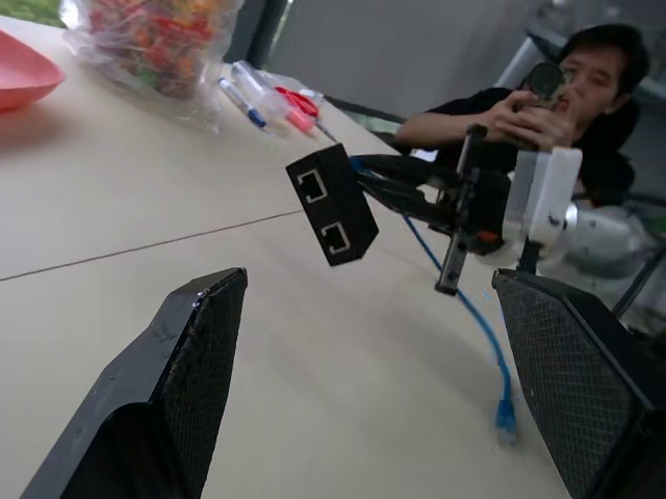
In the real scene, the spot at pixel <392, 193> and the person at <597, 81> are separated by 104 cm, point to point.
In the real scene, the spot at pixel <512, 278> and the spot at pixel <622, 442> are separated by 4 cm, point to point.
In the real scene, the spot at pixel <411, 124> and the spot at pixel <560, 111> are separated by 36 cm, point to point.
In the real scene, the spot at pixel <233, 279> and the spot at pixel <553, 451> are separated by 7 cm, point to point.
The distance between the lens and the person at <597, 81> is 100 cm.
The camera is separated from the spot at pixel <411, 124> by 107 cm.
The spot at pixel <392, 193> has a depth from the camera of 25 cm.
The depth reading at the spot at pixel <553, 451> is 7 cm.
